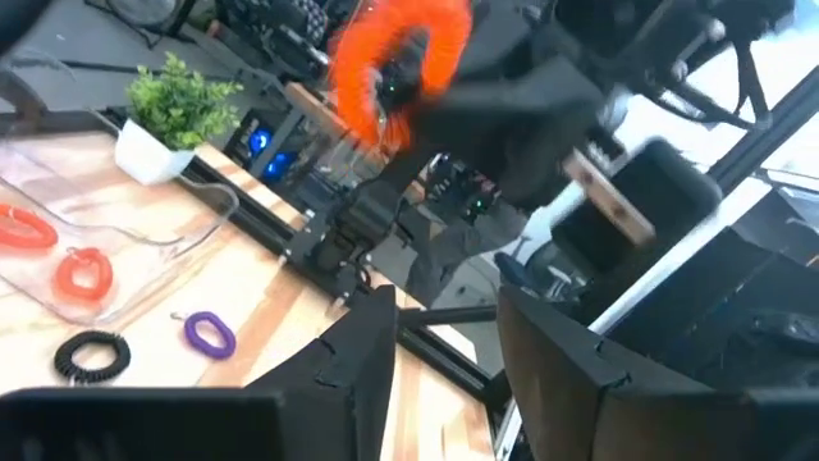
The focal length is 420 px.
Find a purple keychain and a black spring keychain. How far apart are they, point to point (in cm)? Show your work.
Purple keychain: at (218, 352), depth ≈ 41.8 cm
Black spring keychain: at (72, 372), depth ≈ 31.1 cm
Offset across the image ≈ 6.3 cm
Depth offset = 41.8 - 31.1 = 10.7 cm
Distance = √(offset across the image² + depth offset²) = √(6.3² + 10.7²) = 12.4 cm
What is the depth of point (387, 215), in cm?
61.3
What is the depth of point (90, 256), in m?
0.40
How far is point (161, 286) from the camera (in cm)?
44.3
